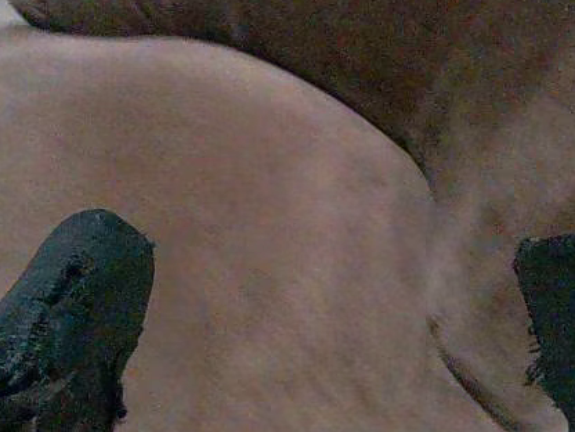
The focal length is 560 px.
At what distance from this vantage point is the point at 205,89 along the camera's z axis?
0.624m

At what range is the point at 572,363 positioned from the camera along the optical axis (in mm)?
87

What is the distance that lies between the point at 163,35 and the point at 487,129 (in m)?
0.496

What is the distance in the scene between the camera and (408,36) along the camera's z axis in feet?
1.884

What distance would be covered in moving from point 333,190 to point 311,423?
0.748 feet

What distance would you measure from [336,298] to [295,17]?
38.4cm

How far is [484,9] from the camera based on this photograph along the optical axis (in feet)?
1.644

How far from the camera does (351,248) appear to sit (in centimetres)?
48.0

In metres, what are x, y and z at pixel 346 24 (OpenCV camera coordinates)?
(0.066, -0.215, 0.627)

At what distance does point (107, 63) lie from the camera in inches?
25.36

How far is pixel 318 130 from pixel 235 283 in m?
0.239

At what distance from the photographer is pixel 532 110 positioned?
360 millimetres

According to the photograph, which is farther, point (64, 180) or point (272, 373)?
point (64, 180)

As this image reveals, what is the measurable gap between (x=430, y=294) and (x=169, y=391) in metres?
0.208

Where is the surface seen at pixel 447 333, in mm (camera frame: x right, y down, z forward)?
(115, 84, 407)

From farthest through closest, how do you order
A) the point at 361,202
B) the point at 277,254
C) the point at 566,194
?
1. the point at 361,202
2. the point at 277,254
3. the point at 566,194

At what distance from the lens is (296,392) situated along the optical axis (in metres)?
0.381

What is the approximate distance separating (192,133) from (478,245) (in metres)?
0.300

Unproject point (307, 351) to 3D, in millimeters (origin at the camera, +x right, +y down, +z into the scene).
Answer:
(14, 95, 401)

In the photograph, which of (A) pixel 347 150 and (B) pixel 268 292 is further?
(A) pixel 347 150

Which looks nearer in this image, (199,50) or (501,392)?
(501,392)

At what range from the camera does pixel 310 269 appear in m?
0.451

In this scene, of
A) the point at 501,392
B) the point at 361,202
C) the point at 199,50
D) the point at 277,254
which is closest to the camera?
the point at 501,392
